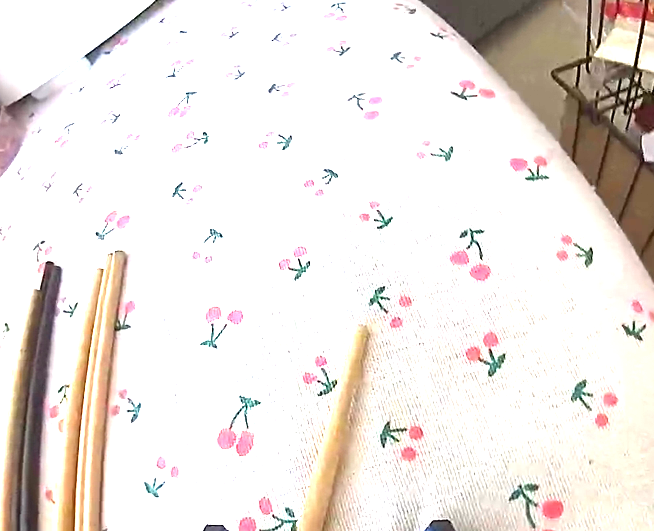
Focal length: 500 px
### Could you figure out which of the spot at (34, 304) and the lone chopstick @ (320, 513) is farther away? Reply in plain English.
The spot at (34, 304) is further away.

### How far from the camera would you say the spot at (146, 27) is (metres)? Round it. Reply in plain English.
I'd estimate 0.27 meters.

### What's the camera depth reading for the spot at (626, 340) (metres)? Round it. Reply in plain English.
I'd say 0.12 meters.

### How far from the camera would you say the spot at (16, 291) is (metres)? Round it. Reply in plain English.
Its depth is about 0.19 meters.

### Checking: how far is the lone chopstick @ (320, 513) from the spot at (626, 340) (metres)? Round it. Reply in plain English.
Roughly 0.10 meters.

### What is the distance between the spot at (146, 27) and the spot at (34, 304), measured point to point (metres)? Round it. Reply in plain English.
I'd say 0.19 meters.

